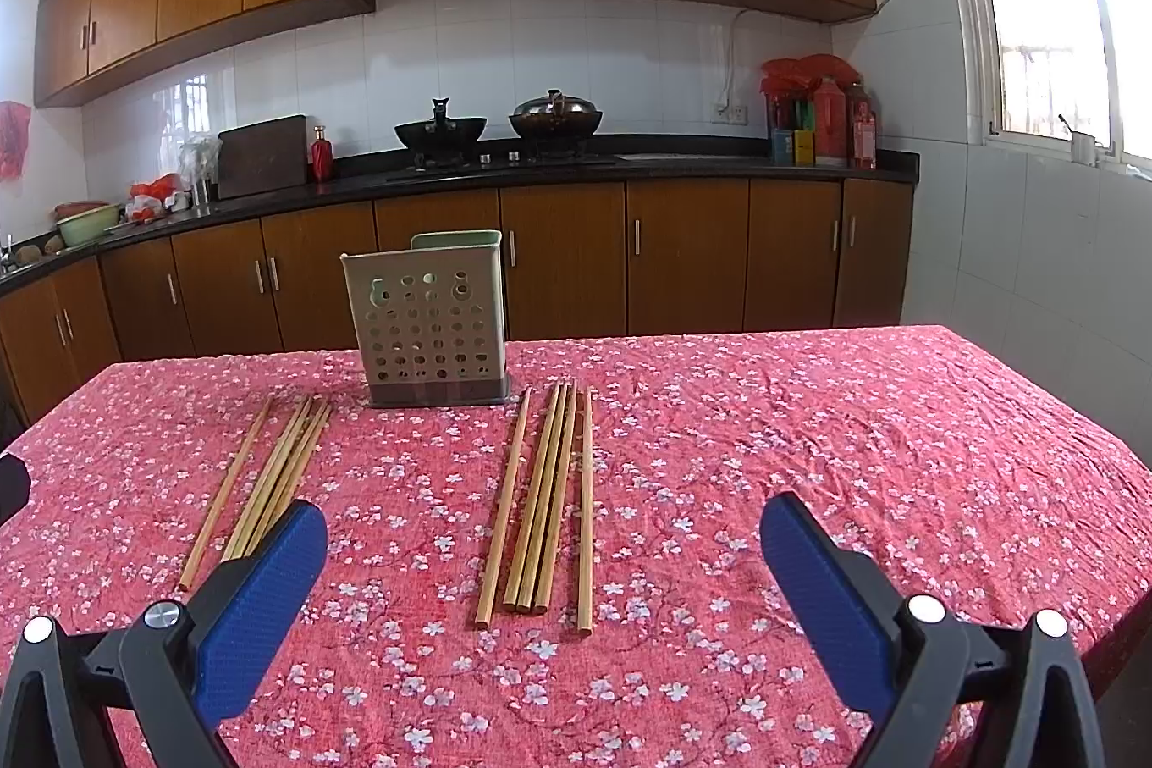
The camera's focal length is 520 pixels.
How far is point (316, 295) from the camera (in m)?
1.547
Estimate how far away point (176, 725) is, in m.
0.041
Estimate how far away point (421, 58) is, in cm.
180.0
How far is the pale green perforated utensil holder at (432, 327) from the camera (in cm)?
45.4
